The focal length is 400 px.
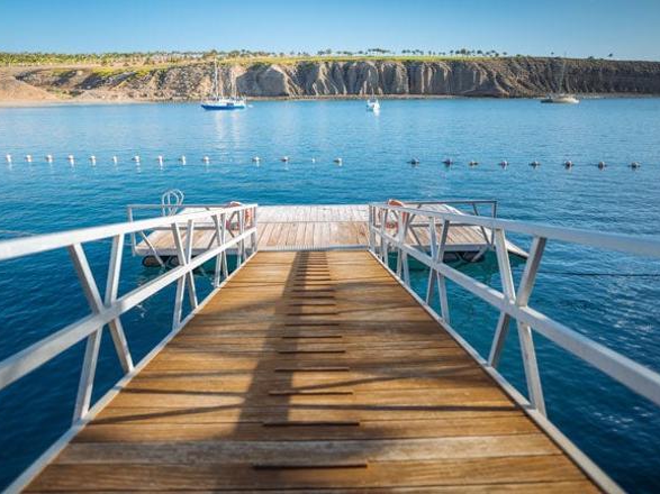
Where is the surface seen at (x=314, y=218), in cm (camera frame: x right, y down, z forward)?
(-59, -106, 1476)

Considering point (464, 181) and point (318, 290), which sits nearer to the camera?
point (318, 290)

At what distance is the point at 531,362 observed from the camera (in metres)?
2.89

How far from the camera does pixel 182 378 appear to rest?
10.9 ft

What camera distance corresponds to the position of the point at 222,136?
54137 millimetres

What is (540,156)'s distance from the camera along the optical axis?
118 ft

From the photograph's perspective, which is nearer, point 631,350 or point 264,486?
point 264,486

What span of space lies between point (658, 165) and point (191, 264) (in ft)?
126

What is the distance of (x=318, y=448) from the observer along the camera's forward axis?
8.11 ft

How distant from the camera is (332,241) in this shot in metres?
12.1

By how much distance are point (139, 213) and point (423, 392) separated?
20.2 meters

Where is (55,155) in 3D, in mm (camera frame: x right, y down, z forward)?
(-25433, -8494, 36496)

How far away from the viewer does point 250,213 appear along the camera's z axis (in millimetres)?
12214

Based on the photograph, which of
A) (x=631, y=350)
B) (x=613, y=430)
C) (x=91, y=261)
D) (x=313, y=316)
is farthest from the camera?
(x=91, y=261)

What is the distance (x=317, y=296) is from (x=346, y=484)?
3.73m

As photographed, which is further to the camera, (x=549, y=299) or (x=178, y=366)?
(x=549, y=299)

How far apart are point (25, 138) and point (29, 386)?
177 ft

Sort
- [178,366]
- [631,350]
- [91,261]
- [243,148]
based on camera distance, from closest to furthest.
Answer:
[178,366], [631,350], [91,261], [243,148]

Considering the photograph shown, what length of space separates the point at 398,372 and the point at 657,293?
35.6 feet

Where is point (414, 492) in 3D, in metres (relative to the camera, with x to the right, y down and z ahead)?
(0.45, 1.31, 2.14)

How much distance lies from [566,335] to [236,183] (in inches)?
1033

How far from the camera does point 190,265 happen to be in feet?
16.3

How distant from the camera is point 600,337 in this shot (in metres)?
8.55
